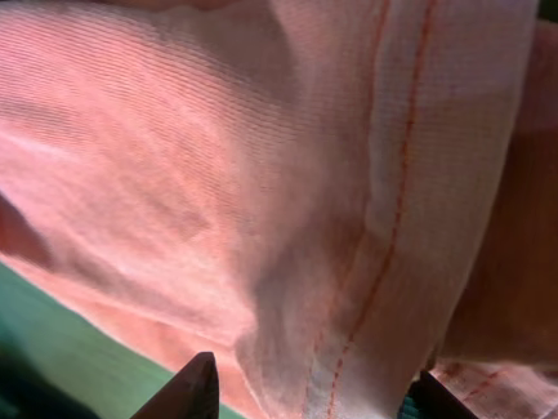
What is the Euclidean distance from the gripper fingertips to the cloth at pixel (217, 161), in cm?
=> 5.2 centimeters in a straight line.
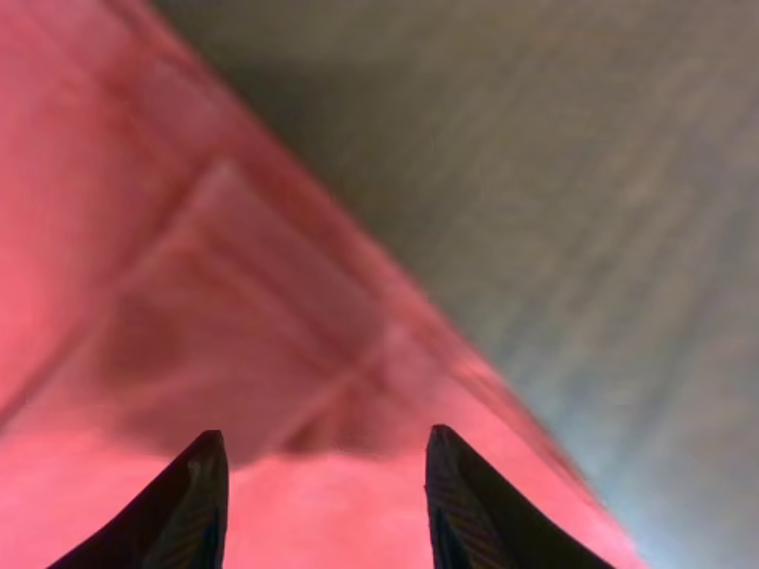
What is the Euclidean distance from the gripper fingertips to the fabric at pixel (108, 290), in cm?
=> 6.6 centimeters in a straight line.
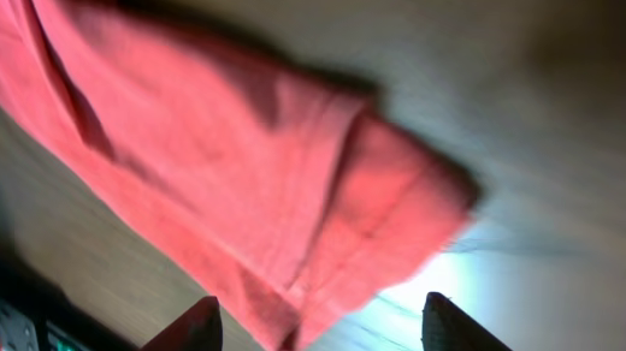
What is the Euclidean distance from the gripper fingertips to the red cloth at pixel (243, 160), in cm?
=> 10.3 centimeters in a straight line.
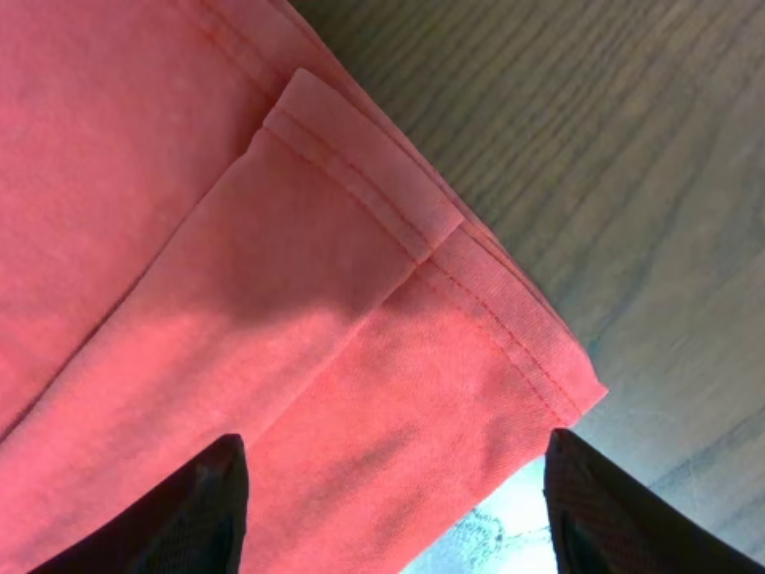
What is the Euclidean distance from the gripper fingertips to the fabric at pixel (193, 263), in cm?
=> 9.2 centimeters in a straight line.
